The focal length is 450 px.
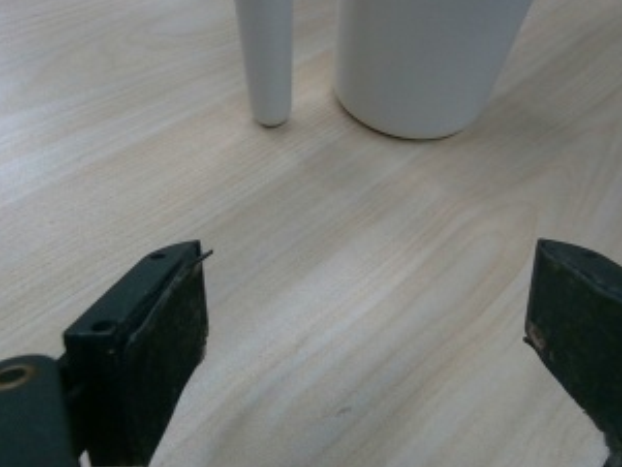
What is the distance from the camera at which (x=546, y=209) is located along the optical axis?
0.17 m

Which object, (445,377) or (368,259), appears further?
(368,259)

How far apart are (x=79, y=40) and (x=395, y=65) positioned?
0.528 ft

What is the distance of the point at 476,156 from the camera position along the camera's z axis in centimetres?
19.0

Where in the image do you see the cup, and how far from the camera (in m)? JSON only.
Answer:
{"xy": [432, 48], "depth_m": 0.156}

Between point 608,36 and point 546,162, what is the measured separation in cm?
15.1

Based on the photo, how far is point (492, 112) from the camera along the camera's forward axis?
8.34 inches

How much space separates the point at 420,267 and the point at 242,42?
10.3 cm

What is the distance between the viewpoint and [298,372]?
0.417 feet

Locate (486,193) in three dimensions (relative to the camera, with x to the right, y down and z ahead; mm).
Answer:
(71, -16, 177)

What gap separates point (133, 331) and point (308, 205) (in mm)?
106

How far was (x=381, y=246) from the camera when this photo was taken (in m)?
0.16

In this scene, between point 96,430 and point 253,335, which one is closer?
point 96,430

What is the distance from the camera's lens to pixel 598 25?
11.12 inches

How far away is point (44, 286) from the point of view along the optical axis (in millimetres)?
140

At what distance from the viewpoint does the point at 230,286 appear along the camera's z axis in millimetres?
144

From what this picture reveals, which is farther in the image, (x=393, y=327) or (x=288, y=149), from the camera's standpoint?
(x=288, y=149)

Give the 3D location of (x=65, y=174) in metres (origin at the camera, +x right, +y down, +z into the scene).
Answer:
(-0.091, -0.022, 0.169)
